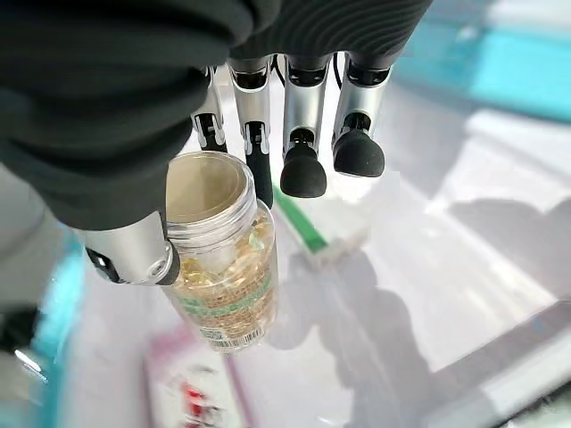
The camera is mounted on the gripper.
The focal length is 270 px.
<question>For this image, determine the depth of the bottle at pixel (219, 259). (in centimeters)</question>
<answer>Estimated at 10.1 centimeters.</answer>
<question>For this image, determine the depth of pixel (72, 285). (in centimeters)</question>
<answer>Estimated at 23.5 centimeters.</answer>
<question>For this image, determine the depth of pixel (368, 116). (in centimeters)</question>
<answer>Estimated at 11.3 centimeters.</answer>
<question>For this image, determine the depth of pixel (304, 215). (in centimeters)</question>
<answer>Estimated at 36.0 centimeters.</answer>
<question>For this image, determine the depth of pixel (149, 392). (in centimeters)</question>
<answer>Estimated at 25.1 centimeters.</answer>
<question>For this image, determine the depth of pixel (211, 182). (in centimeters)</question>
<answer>Estimated at 10.4 centimeters.</answer>
